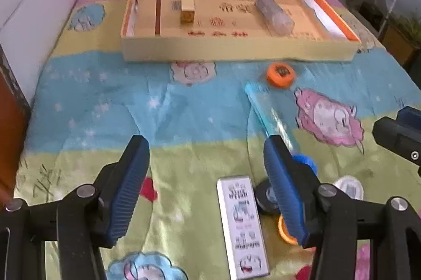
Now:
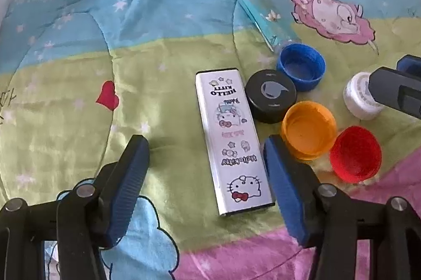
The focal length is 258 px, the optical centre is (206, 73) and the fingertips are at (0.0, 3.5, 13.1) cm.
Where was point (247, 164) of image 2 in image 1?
[253, 248]
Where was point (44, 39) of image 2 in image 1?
[85, 126]
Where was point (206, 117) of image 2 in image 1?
[225, 214]
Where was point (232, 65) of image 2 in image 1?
[245, 172]
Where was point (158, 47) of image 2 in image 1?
[187, 150]
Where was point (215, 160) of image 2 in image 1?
[231, 245]
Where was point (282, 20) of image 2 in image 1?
[287, 128]
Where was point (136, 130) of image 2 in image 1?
[172, 219]
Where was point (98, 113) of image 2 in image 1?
[141, 203]
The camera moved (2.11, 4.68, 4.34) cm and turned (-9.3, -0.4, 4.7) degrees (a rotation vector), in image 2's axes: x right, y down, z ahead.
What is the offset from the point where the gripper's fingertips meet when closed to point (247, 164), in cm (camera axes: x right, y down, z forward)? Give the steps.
Match in image 1: (253, 248)
Lens distortion: too large to triangulate
Depth ≈ 11.2 cm
Right of the camera ≈ 1.9 cm
Down from the camera ≈ 4.2 cm
Offset = (right, down, depth) - fingertips = (1.9, 4.2, 11.2) - (0.0, 3.5, 13.1) = (1.9, 0.7, -1.9) cm
Between the fingers? yes
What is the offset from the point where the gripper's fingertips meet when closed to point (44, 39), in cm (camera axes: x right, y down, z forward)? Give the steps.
Match in image 1: (85, 126)
Lens distortion: too large to triangulate
Depth ≈ 16.6 cm
Right of the camera ≈ -12.3 cm
Down from the camera ≈ -2.6 cm
Offset = (right, down, depth) - fingertips = (-12.3, -2.6, 16.6) - (0.0, 3.5, 13.1) = (-12.3, -6.1, 3.5) cm
Between the fingers? no
